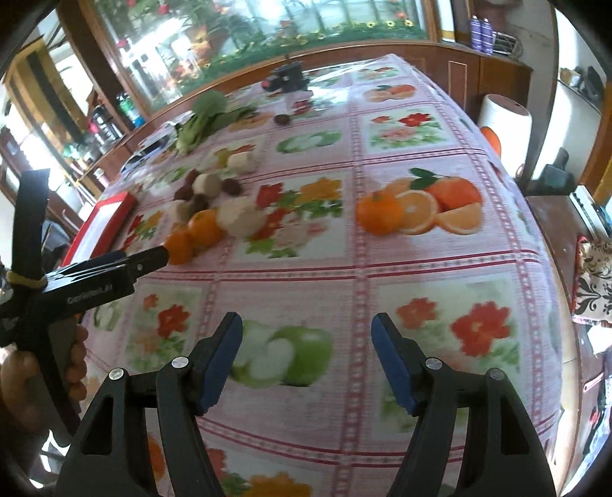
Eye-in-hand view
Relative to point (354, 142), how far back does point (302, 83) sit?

157 millimeters.

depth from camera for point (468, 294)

122 millimeters.

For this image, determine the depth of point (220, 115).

409 millimeters.

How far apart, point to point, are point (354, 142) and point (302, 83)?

286 millimeters.

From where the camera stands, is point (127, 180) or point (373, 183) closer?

Point (373, 183).

